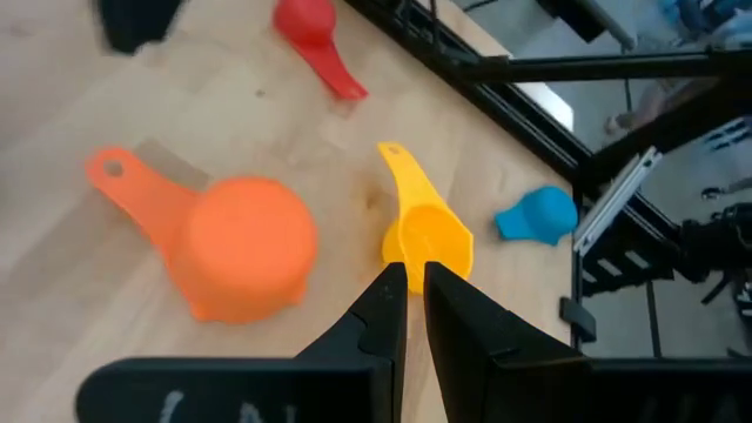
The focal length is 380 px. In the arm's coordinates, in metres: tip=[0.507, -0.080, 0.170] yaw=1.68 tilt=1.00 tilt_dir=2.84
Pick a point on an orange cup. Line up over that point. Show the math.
Orange cup: at (230, 234)
Where the gripper would land: (250, 365)
Offset right in the image ≈ -0.035 m
Offset up in the image ≈ 0.056 m
Image right, in the arm's axes = (cos(yaw), sin(yaw)) = (cos(1.68), sin(1.68)) = (-0.109, 0.994)
Image up, in the arm's axes = (-sin(yaw), cos(yaw)) = (-0.994, -0.109)
Move = offset right × image right + offset up × image up = -0.035 × (-0.109, 0.994) + 0.056 × (-0.994, -0.109) = (-0.052, -0.041) m
New position = tip + move = (0.507, -0.080) + (-0.052, -0.041) = (0.455, -0.121) m
Distance to move = √((-0.052)² + (-0.041)²) = 0.066 m
Lined up to begin with (within 0.02 m)? 0.066 ≥ 0.02, so no
